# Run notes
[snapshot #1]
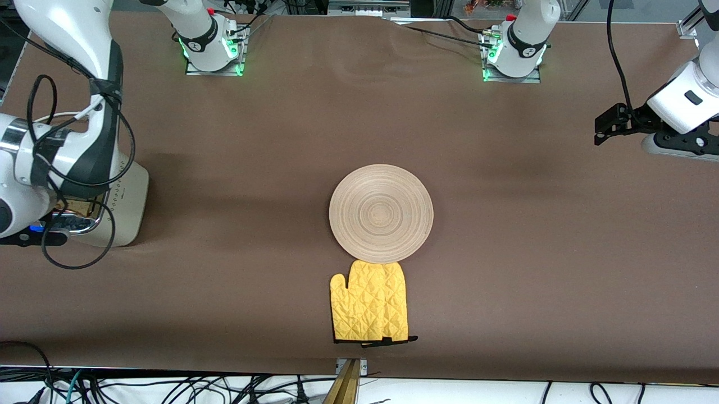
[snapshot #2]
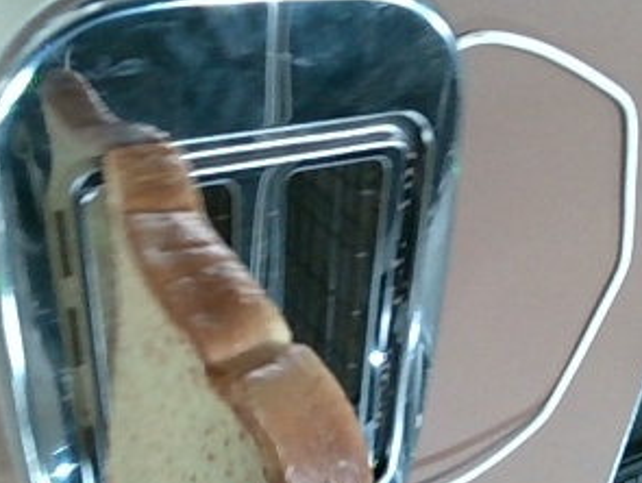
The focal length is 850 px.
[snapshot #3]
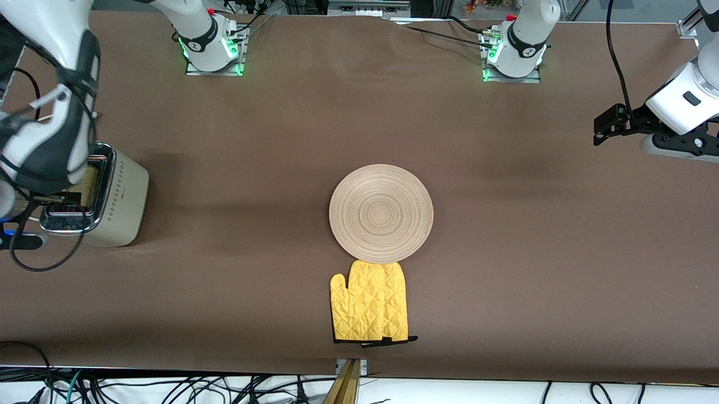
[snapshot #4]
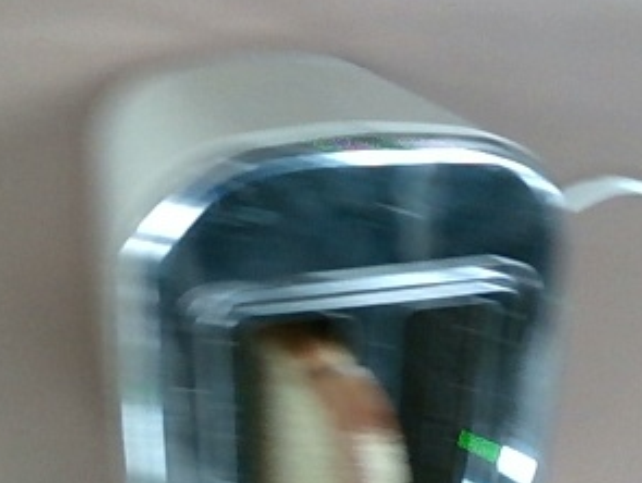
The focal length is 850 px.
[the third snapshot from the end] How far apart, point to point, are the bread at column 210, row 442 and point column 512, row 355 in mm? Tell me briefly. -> roughly 529 mm
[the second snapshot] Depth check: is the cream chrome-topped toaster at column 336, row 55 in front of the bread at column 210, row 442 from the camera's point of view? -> no
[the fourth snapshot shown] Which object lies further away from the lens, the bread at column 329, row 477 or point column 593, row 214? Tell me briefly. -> Point column 593, row 214 is deeper.
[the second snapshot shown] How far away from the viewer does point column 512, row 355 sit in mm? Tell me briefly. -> 642 mm, roughly.
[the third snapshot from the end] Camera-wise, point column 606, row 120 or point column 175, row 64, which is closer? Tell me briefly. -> Point column 175, row 64 is closer to the camera.
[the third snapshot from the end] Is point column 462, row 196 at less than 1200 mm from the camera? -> yes
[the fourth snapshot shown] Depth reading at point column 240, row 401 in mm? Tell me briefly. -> Somewhere near 280 mm.
